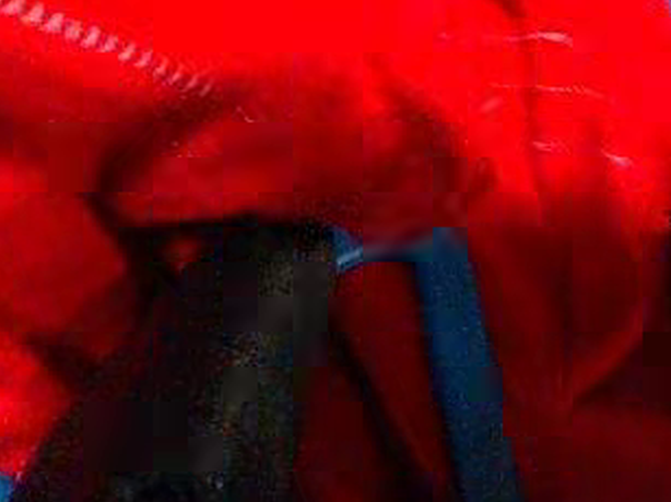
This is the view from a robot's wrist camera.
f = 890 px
- what is distance of the point at (632, 101) to the camera
A: 69 millimetres B: 110 millimetres
- B
- So how far away from us is the point at (429, 234) in this picture?
A: 99 millimetres B: 143 millimetres C: 208 millimetres
- A
- Which of the point at (578, 145) or the point at (221, 68) is the shorter distance from the camera?
A: the point at (578, 145) B: the point at (221, 68)
- B
- What's the camera's distance to the point at (643, 201)?
A: 205 millimetres B: 102 millimetres
- B
- Measure the point at (632, 101) to the point at (429, 234), straight line.
A: 35 millimetres B: 73 millimetres C: 106 millimetres D: 50 millimetres
- A
- How much distance separates the camera from the point at (68, 158)?
A: 82 millimetres B: 56 millimetres
- A
- Estimate depth: the point at (357, 125).
A: 140 millimetres B: 230 millimetres C: 376 millimetres D: 86 millimetres
- D
